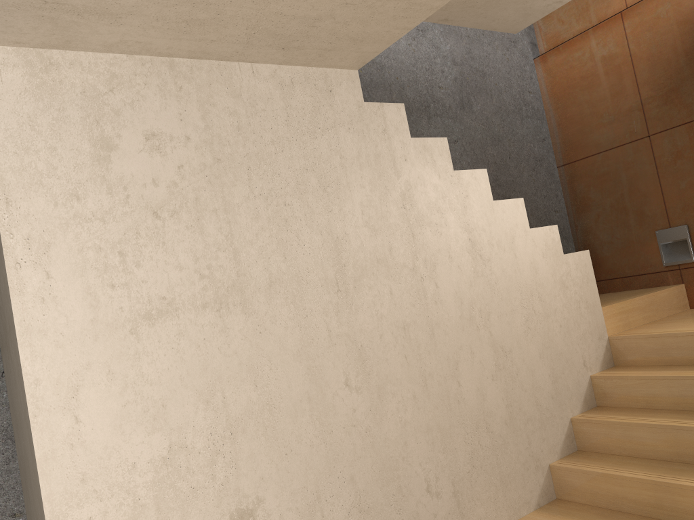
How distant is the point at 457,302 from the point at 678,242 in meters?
2.22

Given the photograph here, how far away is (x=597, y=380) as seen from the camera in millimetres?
3459

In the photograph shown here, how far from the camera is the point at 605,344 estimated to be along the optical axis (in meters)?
3.62

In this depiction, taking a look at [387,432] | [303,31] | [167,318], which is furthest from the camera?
[387,432]

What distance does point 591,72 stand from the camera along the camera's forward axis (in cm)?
460

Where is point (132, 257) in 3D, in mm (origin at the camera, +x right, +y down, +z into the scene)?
(-779, -9, 2183)

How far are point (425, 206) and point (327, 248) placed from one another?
634mm

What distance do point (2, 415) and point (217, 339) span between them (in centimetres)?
107

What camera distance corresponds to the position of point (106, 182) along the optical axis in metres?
2.18

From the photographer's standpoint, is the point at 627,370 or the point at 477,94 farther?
the point at 477,94

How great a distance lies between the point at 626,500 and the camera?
9.32 ft

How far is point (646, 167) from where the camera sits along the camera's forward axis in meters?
4.34

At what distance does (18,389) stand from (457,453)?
6.22 feet

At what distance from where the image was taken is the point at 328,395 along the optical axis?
2533 mm

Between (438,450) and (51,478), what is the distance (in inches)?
64.7

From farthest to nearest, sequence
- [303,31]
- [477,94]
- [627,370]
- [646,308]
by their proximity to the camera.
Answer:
1. [477,94]
2. [646,308]
3. [627,370]
4. [303,31]

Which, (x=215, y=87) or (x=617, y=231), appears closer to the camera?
(x=215, y=87)

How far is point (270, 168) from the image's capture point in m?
2.55

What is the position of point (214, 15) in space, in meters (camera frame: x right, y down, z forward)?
(-0.47, -0.87, 2.13)

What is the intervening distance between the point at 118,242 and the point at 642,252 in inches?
148

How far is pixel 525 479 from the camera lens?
121 inches

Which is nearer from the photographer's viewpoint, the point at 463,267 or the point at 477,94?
the point at 463,267

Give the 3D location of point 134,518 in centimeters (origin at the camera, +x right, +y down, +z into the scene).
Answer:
(-72, 88, 205)
